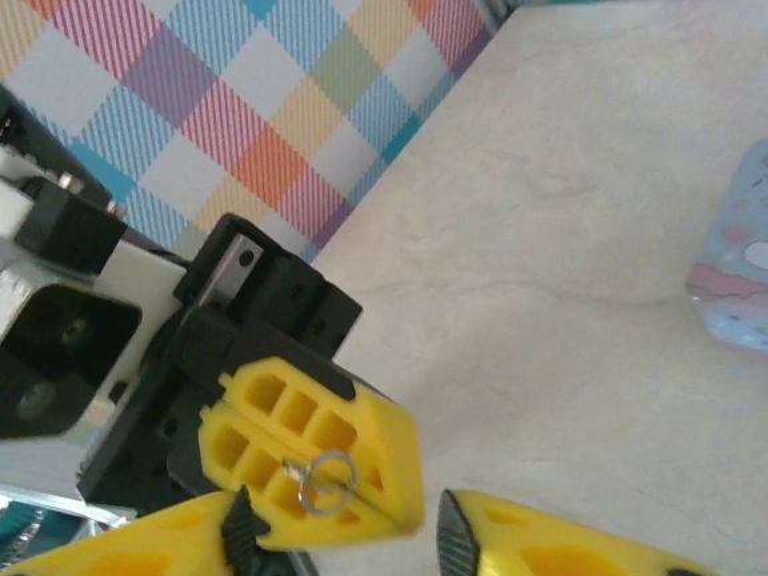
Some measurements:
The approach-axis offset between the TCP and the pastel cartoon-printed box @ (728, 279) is 23.5 centimetres.
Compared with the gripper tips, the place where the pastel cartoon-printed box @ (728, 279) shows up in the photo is higher.
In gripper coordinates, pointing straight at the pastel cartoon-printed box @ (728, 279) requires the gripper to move down.
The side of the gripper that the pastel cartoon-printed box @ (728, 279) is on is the right.
